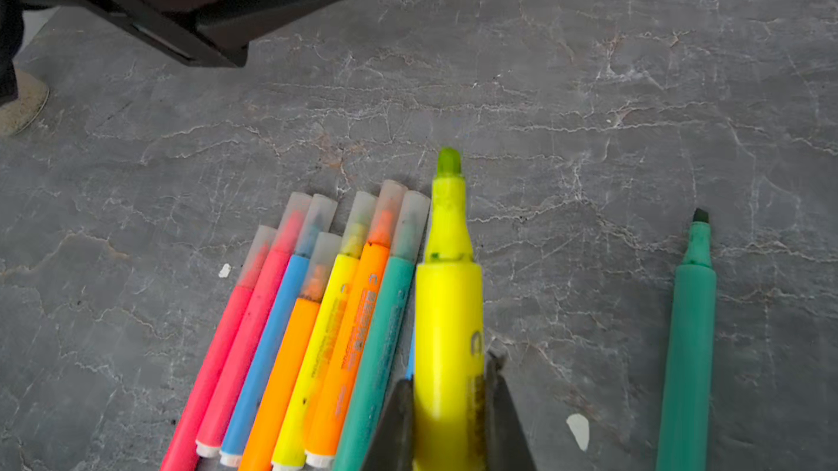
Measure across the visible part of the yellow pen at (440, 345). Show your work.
Actual size ~ 1.4 cm
Endpoints: (415, 345), (483, 345)
Size in pixels = 483 - 415 = 68 px
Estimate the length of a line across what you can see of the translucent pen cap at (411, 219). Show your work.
Actual size ~ 3.5 cm
Endpoints: (402, 258), (419, 192)
Size in pixels = sqrt((419 - 402)**2 + (258 - 192)**2) = 68 px
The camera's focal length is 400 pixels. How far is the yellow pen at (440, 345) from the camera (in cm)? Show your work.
Distance = focal length * actual size / size in pixels = 400 * 1.4 / 68 = 8.2 cm
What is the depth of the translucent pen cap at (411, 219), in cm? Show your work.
Distance = focal length * actual size / size in pixels = 400 * 3.5 / 68 = 20.6 cm
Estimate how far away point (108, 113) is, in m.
0.365
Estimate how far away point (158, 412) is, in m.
0.228
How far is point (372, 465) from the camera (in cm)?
7.0
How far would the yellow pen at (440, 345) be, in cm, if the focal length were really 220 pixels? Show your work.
Distance = focal length * actual size / size in pixels = 220 * 1.4 / 68 = 4.5 cm
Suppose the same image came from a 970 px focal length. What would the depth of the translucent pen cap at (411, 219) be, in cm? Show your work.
Distance = focal length * actual size / size in pixels = 970 * 3.5 / 68 = 49.9 cm
